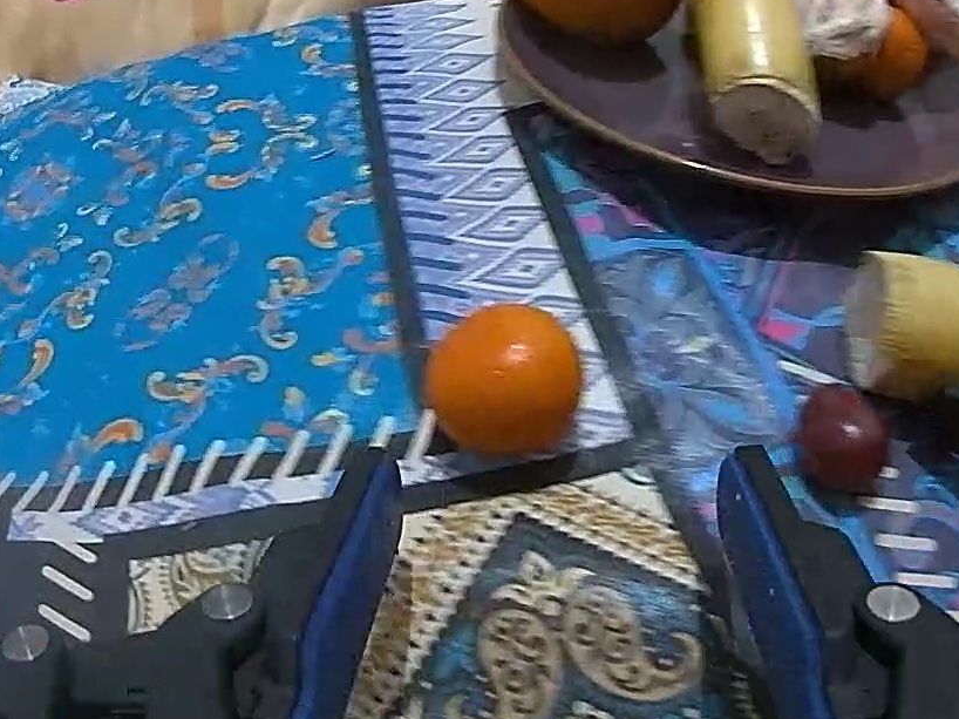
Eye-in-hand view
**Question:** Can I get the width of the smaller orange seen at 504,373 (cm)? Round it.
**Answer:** 3 cm

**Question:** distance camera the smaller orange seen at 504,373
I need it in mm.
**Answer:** 138 mm

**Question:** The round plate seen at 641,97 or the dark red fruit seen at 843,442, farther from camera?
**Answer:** the round plate

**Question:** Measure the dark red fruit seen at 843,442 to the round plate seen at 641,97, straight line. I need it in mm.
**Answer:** 145 mm

